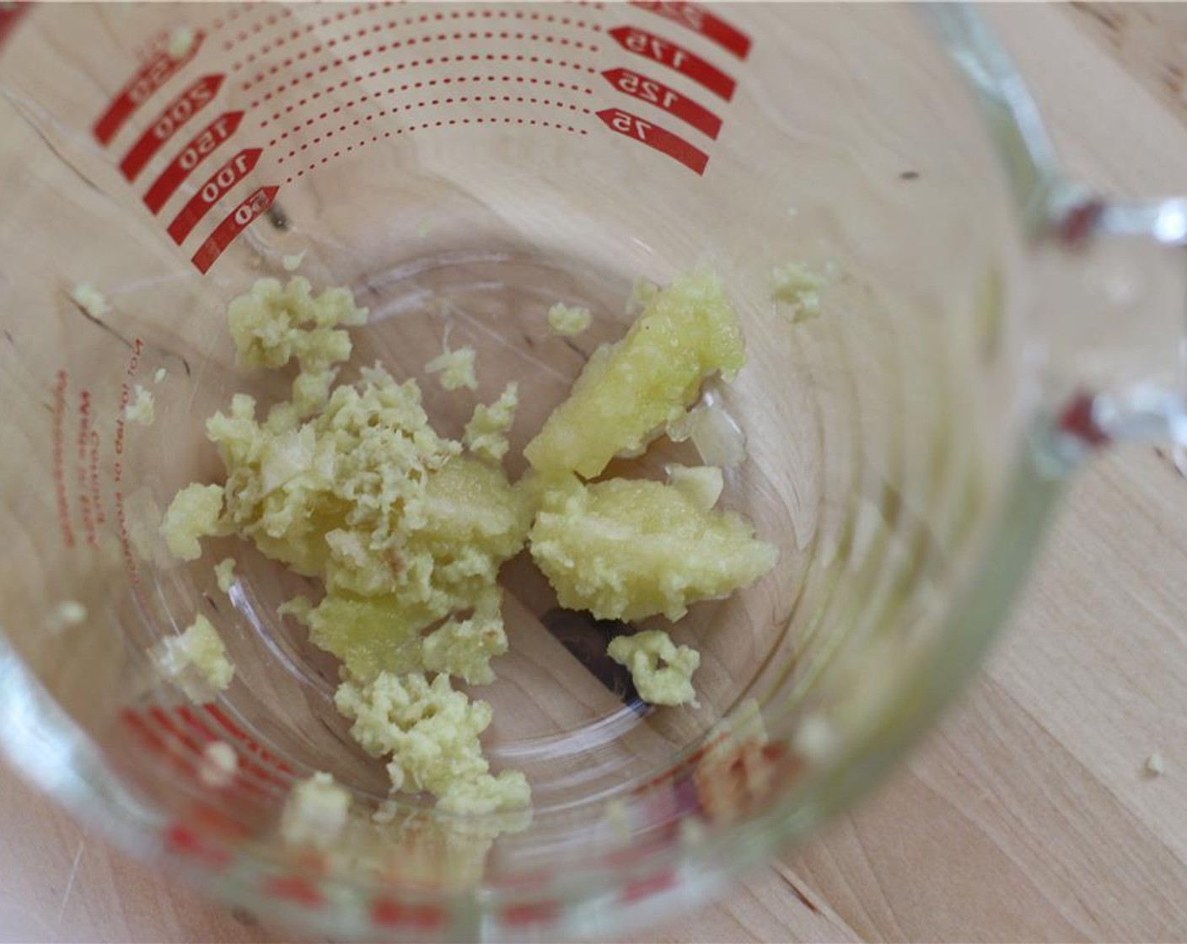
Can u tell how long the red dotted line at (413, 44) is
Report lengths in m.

0.03 m

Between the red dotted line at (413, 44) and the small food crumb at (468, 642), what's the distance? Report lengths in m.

0.06 m

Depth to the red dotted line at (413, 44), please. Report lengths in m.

0.19 m

